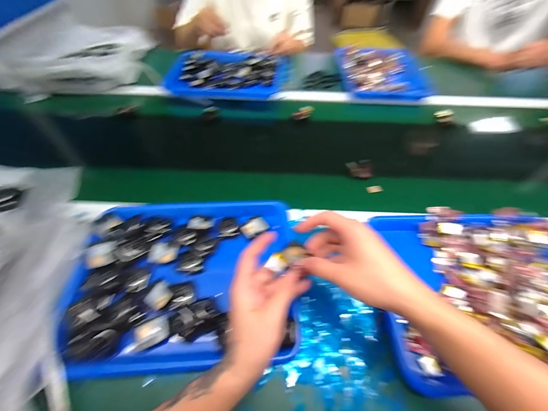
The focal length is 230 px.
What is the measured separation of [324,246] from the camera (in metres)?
0.300

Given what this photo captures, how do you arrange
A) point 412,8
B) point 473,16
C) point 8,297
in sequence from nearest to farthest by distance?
1. point 8,297
2. point 473,16
3. point 412,8

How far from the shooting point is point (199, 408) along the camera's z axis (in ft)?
0.735

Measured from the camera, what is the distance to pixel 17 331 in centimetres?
27.6

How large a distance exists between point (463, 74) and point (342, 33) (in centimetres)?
175.6

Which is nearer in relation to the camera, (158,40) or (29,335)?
(29,335)

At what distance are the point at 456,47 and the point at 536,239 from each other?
2.814 ft

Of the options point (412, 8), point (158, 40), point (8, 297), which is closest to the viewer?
point (8, 297)

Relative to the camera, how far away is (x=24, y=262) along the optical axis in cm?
29.5

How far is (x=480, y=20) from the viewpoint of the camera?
2.706 feet

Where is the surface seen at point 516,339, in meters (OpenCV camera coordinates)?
(0.313, 0.174, 0.302)

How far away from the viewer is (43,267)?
1.037ft

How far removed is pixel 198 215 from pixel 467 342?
1.296 feet

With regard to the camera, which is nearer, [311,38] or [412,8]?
[311,38]

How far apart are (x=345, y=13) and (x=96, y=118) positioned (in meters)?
2.227

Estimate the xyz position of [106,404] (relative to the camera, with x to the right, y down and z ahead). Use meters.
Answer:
(-0.212, 0.250, 0.294)

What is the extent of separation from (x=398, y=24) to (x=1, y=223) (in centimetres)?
286.5

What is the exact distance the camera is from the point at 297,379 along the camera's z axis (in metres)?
0.304

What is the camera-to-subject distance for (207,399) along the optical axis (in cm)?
22.5

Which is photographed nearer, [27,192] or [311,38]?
[27,192]

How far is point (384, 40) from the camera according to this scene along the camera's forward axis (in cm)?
209.6

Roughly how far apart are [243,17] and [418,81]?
63.4 centimetres

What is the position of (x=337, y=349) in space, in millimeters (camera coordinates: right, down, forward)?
(89, 202, 327)
